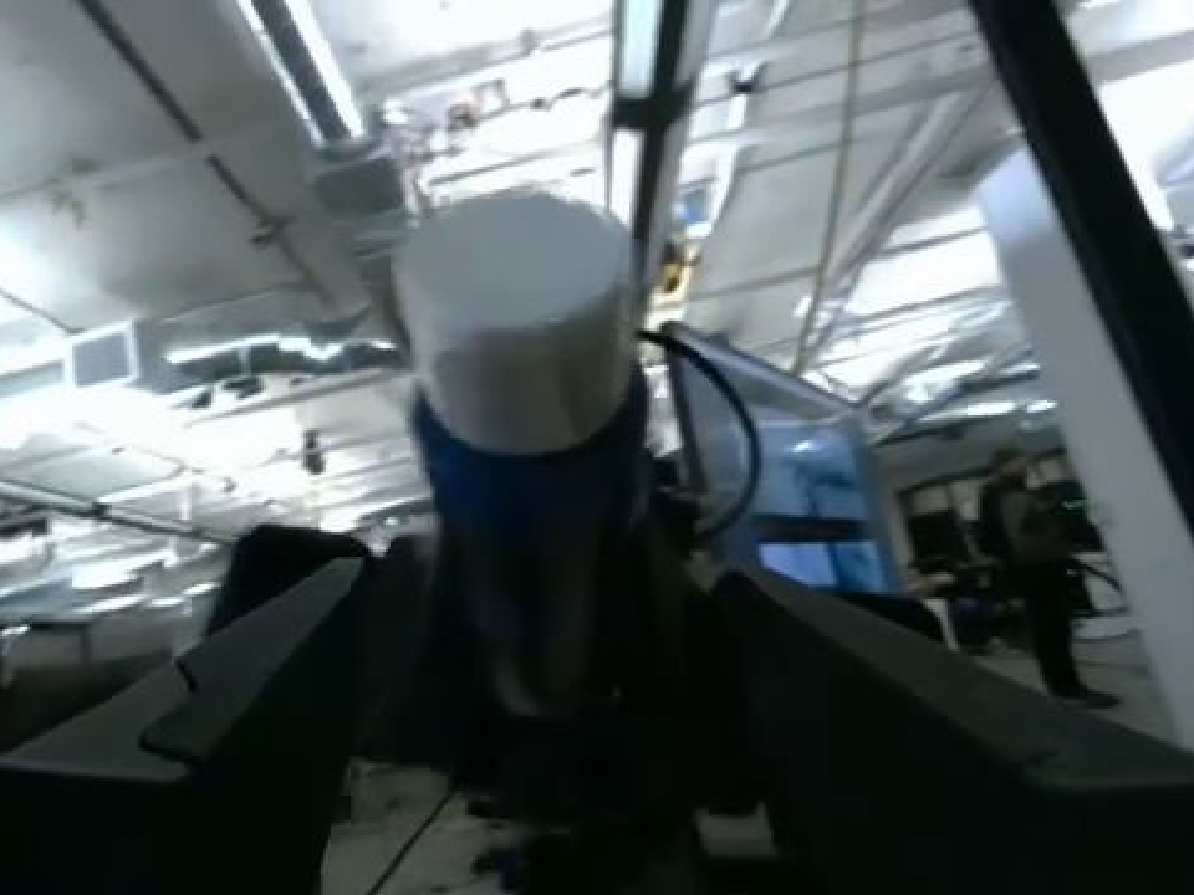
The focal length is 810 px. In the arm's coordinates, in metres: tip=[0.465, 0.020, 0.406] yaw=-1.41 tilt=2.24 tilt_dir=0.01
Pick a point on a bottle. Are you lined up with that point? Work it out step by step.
Bottle: pixel (533, 548)
Spot straight below the gripper: (551, 595)
Error right in the picture ≈ -0.001 m
Error up in the picture ≈ 0.003 m
Picture right, in the arm's axes = (cos(yaw), sin(yaw)) = (cos(-1.41), sin(-1.41)) = (0.160, -0.987)
Picture up, in the arm's axes = (-sin(yaw), cos(yaw)) = (0.987, 0.160)
Move = error right * picture right + error up * picture up = -0.001 * (0.160, -0.987) + 0.003 * (0.987, 0.160) = (0.003, 0.001) m
Target = tip + move = (0.465, 0.020) + (0.003, 0.001) = (0.468, 0.021) m
Length of the move = sqrt(0.003^2 + 0.001^2) = 0.003 m
Lined up (within 0.02 m)? 0.003 < 0.02, so yes
